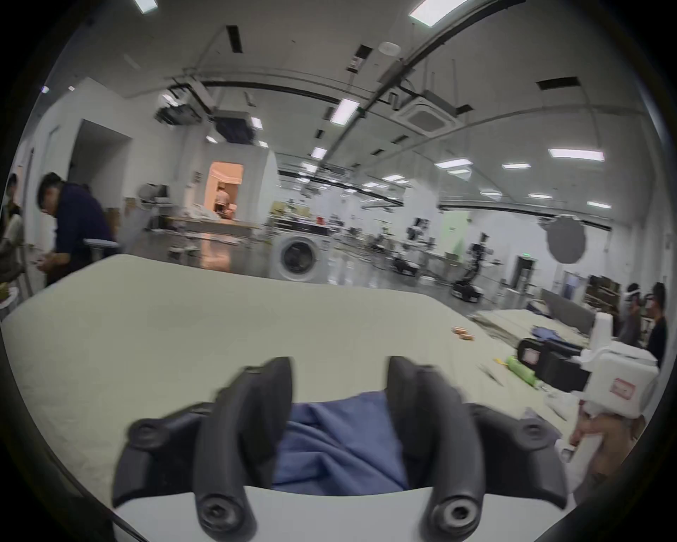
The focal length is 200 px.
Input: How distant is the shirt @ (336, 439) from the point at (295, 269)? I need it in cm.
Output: approx. 205.3 cm
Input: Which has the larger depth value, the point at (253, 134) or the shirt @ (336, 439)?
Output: the point at (253, 134)
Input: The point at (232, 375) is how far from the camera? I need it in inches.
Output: approx. 13.5 in
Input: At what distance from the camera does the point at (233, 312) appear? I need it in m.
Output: approx. 0.580 m
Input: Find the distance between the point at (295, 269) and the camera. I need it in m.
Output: approx. 2.231 m
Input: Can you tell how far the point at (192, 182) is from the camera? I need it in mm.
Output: approx. 4911 mm
